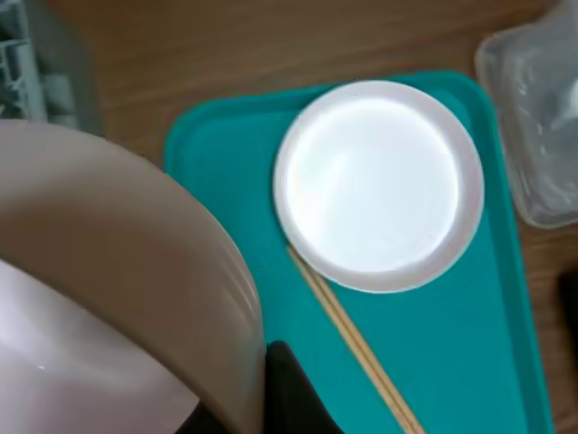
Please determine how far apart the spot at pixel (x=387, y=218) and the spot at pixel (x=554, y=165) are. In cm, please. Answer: 17.1 centimetres.
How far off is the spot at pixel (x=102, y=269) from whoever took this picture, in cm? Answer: 4.9 centimetres.
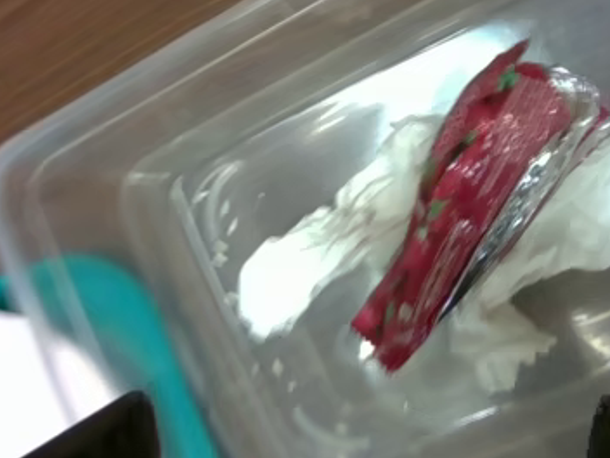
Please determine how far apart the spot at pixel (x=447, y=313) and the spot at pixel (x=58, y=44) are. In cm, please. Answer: 23.6 centimetres.
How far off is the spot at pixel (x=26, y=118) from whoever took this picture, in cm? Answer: 31.0 centimetres.
